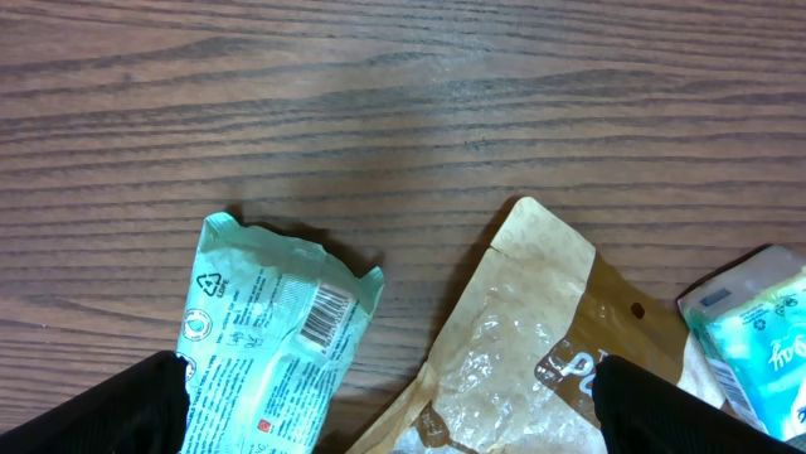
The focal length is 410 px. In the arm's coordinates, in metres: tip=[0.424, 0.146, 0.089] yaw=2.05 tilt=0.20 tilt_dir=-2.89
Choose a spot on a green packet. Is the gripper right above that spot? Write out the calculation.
Green packet: at (281, 307)
Going straight down, the gripper lands at: (390, 254)
Offset right in the image ≈ -0.046 m
Offset up in the image ≈ -0.014 m
Image right, in the arm's axes = (cos(yaw), sin(yaw)) = (cos(2.05), sin(2.05)) = (-0.461, 0.887)
Image up, in the arm's axes = (-sin(yaw), cos(yaw)) = (-0.887, -0.461)
Move = offset right * image right + offset up * image up = -0.046 * (-0.461, 0.887) + (-0.014) * (-0.887, -0.461) = (0.034, -0.034) m
Target = tip + move = (0.424, 0.146) + (0.034, -0.034) = (0.458, 0.112) m
Distance to move = sqrt(0.034^2 + (-0.034)^2) = 0.048 m
Lined up (within 0.02 m)? 0.048 >= 0.02, so no
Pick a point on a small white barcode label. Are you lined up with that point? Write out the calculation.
Small white barcode label: at (334, 300)
Going straight down, the gripper lands at: (390, 254)
Offset right in the image ≈ -0.024 m
Offset up in the image ≈ -0.013 m
Image right, in the arm's axes = (cos(yaw), sin(yaw)) = (cos(2.05), sin(2.05)) = (-0.461, 0.887)
Image up, in the arm's axes = (-sin(yaw), cos(yaw)) = (-0.887, -0.461)
Move = offset right * image right + offset up * image up = -0.024 * (-0.461, 0.887) + (-0.013) * (-0.887, -0.461) = (0.023, -0.015) m
Target = tip + move = (0.424, 0.146) + (0.023, -0.015) = (0.447, 0.131) m
Distance to move = sqrt(0.023^2 + (-0.015)^2) = 0.027 m
Lined up (within 0.02 m)? 0.027 >= 0.02, so no
